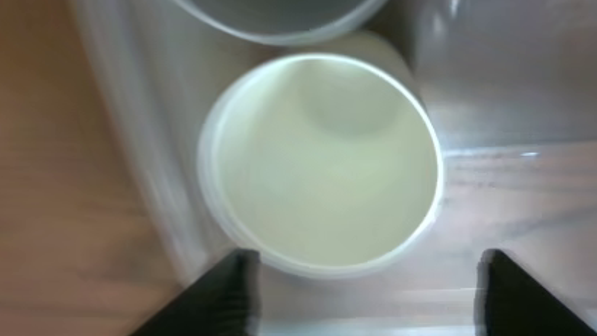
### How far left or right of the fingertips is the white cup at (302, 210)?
Left: 2.1 cm

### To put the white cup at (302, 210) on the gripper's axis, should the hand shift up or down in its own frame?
Down

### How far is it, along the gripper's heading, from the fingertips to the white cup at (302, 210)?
About 6.5 cm

